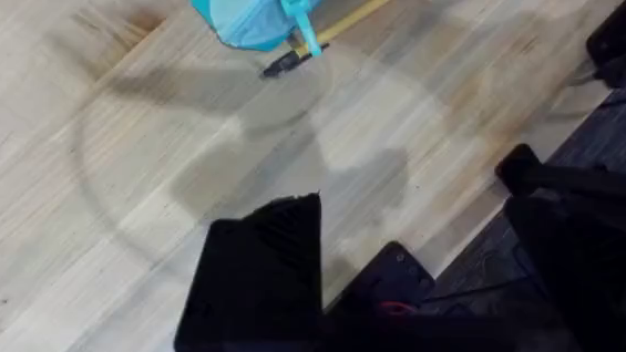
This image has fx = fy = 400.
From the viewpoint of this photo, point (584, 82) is 44.2 centimeters away.
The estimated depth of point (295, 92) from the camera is 36.5 centimeters.
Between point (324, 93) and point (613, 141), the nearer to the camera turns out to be point (324, 93).
